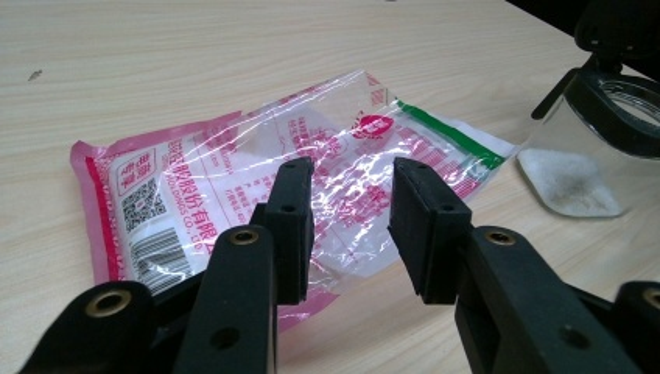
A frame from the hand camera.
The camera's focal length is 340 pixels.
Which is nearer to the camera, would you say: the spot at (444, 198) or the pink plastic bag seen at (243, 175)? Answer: The spot at (444, 198)
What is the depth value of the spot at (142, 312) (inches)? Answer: 2.2 in
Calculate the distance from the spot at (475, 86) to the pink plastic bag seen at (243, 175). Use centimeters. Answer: 29.9 cm
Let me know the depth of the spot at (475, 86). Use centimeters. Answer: 37.0 cm
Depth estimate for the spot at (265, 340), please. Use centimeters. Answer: 4.9 cm
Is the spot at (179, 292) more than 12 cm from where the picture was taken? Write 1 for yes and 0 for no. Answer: 0
